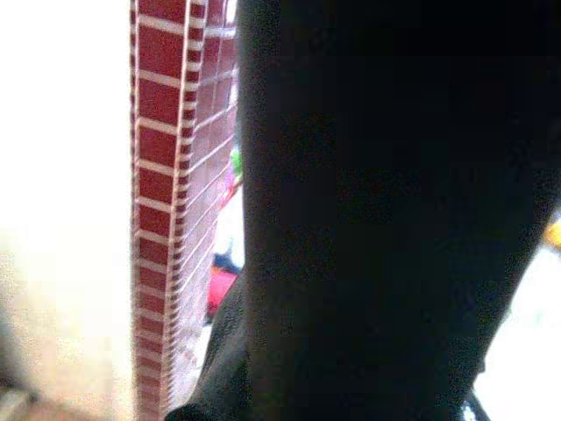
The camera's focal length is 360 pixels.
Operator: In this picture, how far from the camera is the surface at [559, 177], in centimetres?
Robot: It's about 6.6 centimetres away.
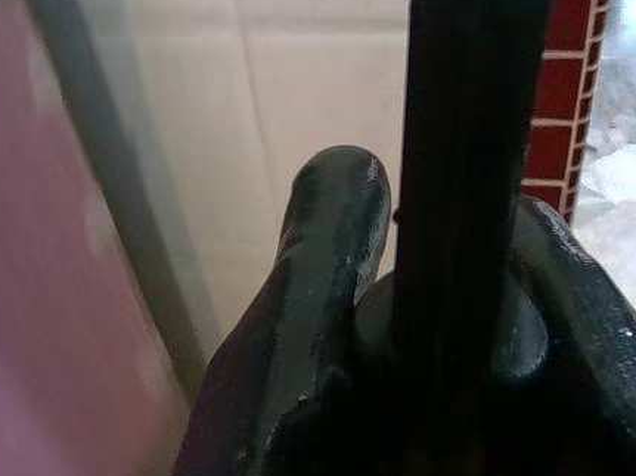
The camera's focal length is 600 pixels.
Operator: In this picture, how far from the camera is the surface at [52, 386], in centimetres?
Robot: It's about 38.5 centimetres away.
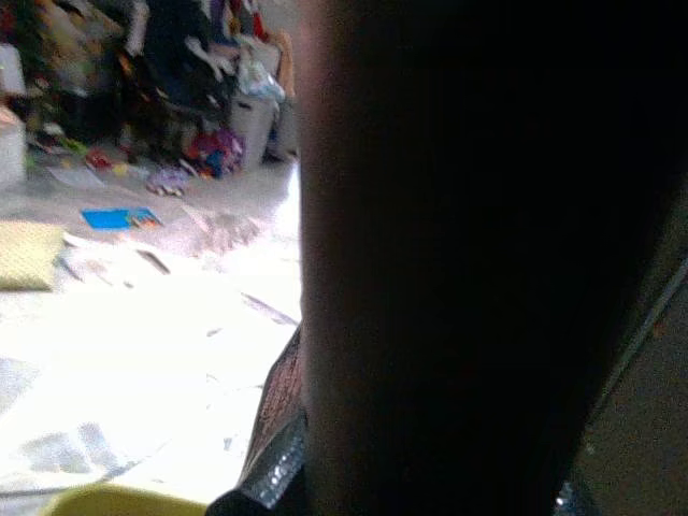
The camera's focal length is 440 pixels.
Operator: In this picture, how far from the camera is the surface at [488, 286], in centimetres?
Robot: It's about 6.2 centimetres away.
